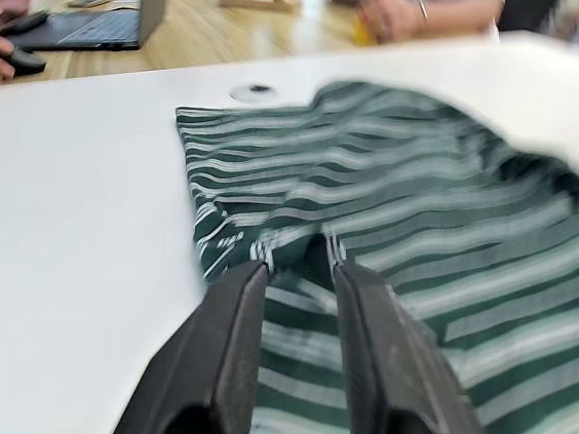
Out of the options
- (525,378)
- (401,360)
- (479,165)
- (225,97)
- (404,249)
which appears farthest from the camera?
(225,97)

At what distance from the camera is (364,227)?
195 mm

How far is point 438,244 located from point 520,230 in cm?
5.7

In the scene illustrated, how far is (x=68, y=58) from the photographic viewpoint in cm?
46.1

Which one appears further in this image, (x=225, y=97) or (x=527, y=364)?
(x=225, y=97)

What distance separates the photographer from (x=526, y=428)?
119mm

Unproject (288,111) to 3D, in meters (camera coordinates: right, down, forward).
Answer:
(0.000, -0.107, 0.322)

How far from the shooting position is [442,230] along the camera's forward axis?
192 mm

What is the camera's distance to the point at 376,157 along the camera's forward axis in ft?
0.826

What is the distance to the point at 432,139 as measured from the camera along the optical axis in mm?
274

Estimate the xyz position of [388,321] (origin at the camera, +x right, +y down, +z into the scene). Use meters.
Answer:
(0.021, 0.022, 0.064)

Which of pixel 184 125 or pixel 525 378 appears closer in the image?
pixel 525 378

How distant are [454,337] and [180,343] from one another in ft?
0.446

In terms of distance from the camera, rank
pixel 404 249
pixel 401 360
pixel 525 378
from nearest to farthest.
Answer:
1. pixel 401 360
2. pixel 525 378
3. pixel 404 249

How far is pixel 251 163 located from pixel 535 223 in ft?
0.654

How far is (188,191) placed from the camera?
0.230 m

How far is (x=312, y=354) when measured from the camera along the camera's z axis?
0.428 ft

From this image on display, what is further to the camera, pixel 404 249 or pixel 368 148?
pixel 368 148

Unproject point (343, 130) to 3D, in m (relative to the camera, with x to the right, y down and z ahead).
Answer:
(0.048, -0.077, 0.282)

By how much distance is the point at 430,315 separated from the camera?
154mm

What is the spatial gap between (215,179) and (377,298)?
0.187 m

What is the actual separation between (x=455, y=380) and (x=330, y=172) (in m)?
0.188

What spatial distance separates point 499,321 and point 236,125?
252 mm
